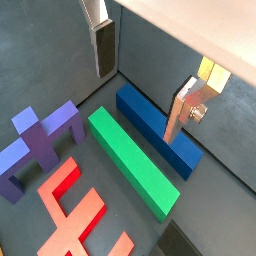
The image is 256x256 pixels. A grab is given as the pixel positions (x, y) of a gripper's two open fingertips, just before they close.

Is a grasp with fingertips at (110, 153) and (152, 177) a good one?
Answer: No

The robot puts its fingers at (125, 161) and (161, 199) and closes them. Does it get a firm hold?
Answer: No

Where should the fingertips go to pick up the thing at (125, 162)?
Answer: [[115, 187], [144, 145]]

